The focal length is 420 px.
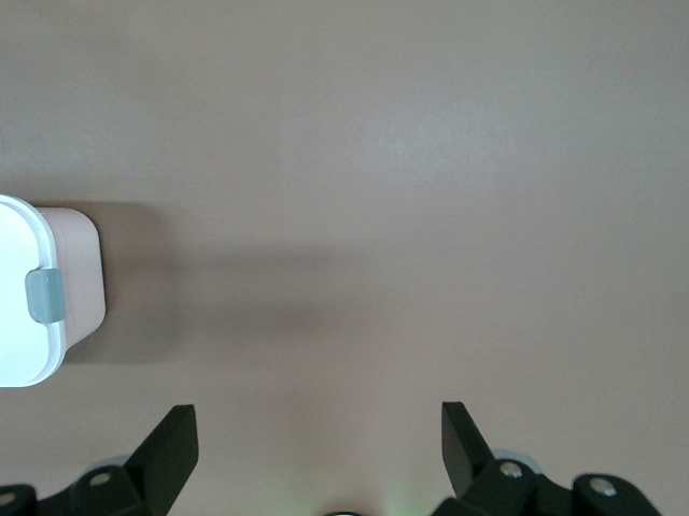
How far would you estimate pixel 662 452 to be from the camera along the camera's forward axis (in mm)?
655

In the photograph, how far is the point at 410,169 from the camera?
59.6cm

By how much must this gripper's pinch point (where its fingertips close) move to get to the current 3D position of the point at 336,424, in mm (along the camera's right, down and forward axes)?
(-6, 206, 507)

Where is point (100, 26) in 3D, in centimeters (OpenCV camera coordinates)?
(-34.5, -32.8, 57.8)

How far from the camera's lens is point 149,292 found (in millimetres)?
644

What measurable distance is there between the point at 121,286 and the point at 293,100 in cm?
38.8

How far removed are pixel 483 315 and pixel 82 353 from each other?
638 mm

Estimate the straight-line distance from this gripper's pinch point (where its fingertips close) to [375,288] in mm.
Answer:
469

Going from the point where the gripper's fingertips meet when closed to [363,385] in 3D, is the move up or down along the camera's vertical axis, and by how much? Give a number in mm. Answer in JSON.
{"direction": "down", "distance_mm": 139}

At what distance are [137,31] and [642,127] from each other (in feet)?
2.352

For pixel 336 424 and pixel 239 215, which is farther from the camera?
pixel 336 424

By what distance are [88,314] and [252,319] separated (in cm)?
22.8

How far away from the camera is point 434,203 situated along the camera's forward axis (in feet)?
1.980

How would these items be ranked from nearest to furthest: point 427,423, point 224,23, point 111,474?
1. point 111,474
2. point 224,23
3. point 427,423

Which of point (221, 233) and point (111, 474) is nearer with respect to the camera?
point (111, 474)

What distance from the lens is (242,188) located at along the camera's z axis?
2.005 ft

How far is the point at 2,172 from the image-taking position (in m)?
0.619

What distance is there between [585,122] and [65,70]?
739 mm

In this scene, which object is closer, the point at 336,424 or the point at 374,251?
the point at 374,251

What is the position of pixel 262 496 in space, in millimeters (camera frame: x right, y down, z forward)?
(-143, 400, 699)

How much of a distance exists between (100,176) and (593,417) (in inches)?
33.20

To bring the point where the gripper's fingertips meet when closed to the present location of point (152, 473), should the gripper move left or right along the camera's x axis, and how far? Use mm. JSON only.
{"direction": "left", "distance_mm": 44}

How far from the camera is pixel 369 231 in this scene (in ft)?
2.015

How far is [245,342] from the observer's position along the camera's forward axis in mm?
652

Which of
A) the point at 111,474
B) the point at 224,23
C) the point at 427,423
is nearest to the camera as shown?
the point at 111,474

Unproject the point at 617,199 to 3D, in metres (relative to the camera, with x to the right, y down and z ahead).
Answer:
(0.387, -0.087, 0.592)

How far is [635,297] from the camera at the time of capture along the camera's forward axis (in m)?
0.615
